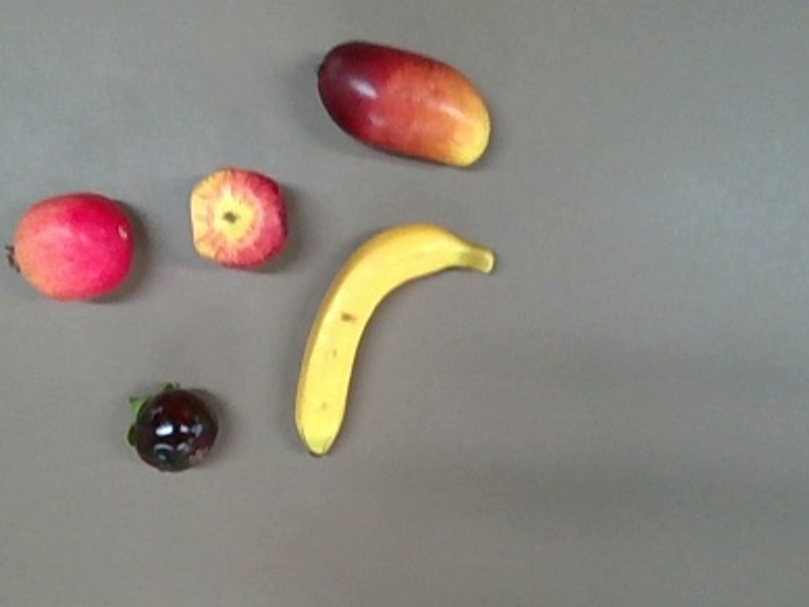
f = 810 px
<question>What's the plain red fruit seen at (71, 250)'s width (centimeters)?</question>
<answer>8.1 centimeters.</answer>
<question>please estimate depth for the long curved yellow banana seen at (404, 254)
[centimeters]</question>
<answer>55.7 centimeters.</answer>
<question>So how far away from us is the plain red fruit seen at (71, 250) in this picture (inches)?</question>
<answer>21.0 inches.</answer>
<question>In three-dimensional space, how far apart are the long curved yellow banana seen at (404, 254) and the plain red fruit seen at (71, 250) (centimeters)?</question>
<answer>22.4 centimeters.</answer>
